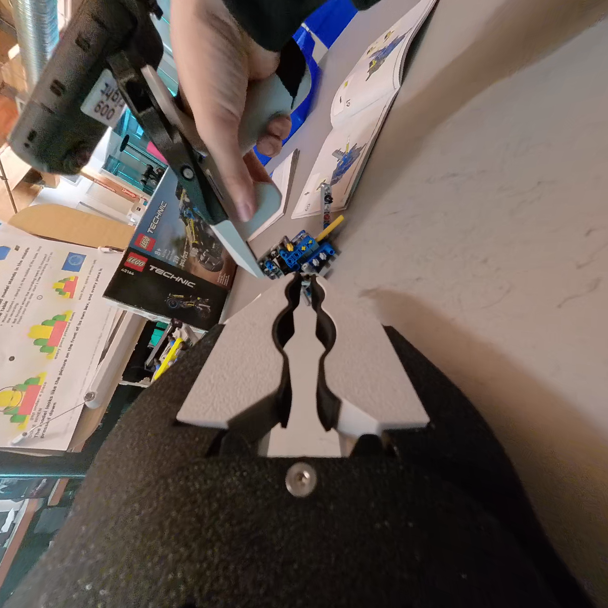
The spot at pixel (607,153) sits 10.8 cm from the camera.
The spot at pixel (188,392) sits 7.1 cm from the camera.
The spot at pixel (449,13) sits 23.5 cm from the camera.
